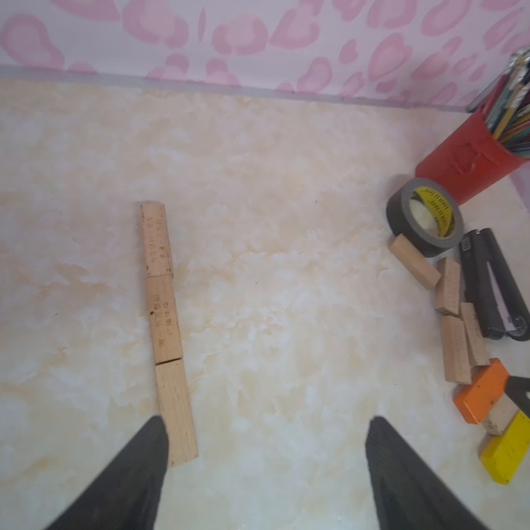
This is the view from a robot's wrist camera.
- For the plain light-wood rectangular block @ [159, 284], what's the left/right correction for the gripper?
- Relative to the jaws, the side-to-side position of the plain light-wood rectangular block @ [159, 284] is 10.0 cm left.
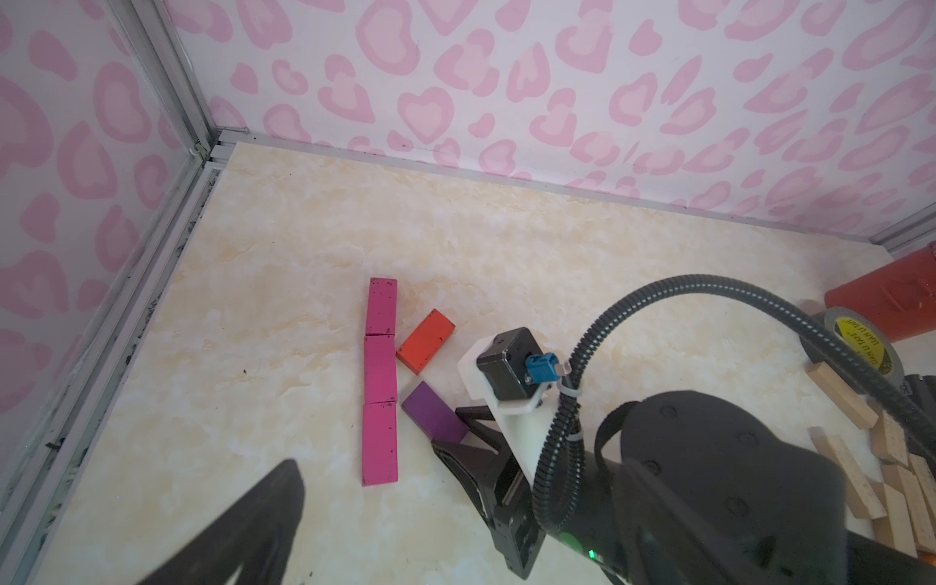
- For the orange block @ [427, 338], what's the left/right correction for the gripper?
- Relative to the jaws, the side-to-side position of the orange block @ [427, 338] is 3.1 cm left.
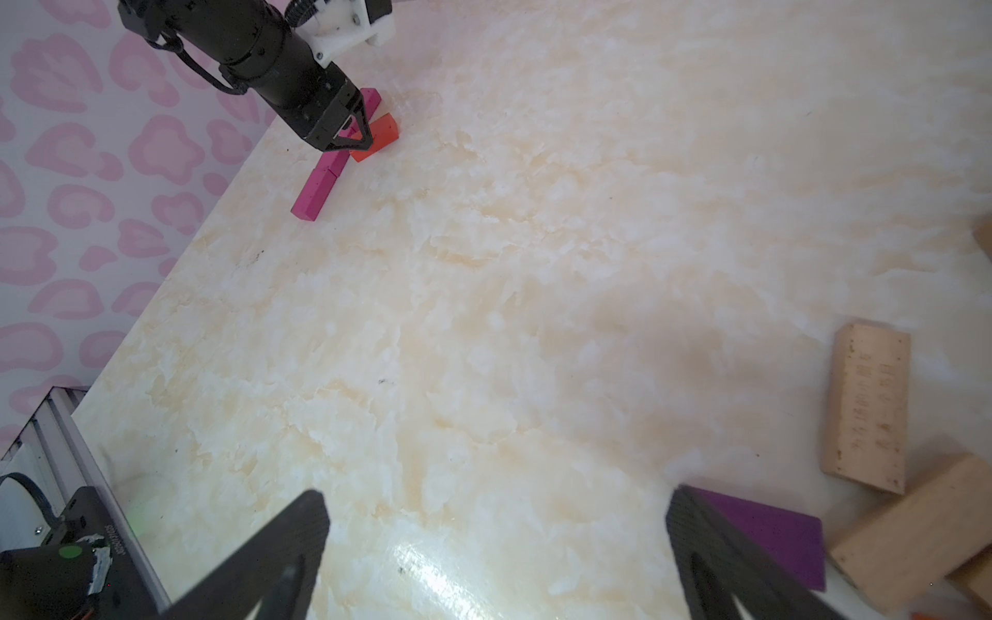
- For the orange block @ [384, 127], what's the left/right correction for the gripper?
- Relative to the jaws, the side-to-side position of the orange block @ [384, 127] is 13.0 cm left.
